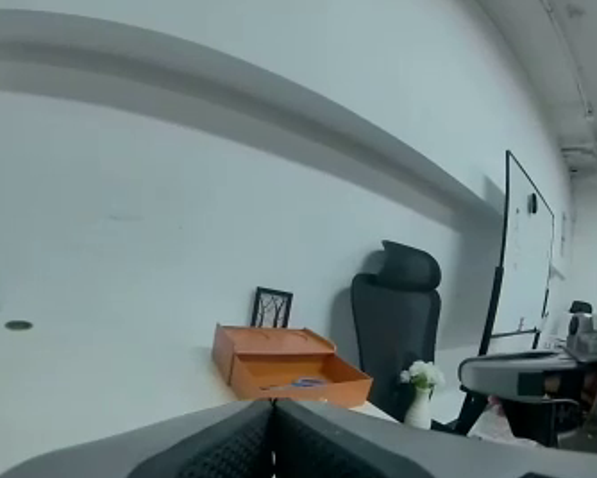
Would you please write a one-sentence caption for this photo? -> A robot gripper faces an open orange box, a vase of white flowers and a black office chair beside a white wall.
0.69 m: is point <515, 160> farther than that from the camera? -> Yes
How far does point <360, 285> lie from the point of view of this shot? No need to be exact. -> 1.16 m
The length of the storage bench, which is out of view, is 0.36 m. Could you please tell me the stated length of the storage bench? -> 0.36 m
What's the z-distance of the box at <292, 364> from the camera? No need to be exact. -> 0.66 m
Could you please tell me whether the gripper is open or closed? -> It looks closed.
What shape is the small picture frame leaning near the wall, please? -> Rectangular.
